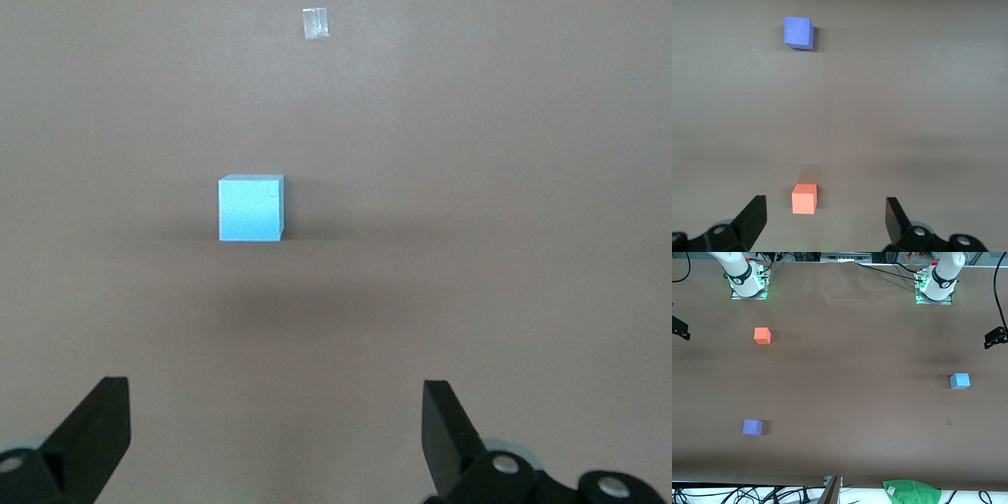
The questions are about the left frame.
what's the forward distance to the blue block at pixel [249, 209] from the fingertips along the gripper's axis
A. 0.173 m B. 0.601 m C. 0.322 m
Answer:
C
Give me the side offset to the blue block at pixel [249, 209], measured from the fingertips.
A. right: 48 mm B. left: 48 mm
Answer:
B
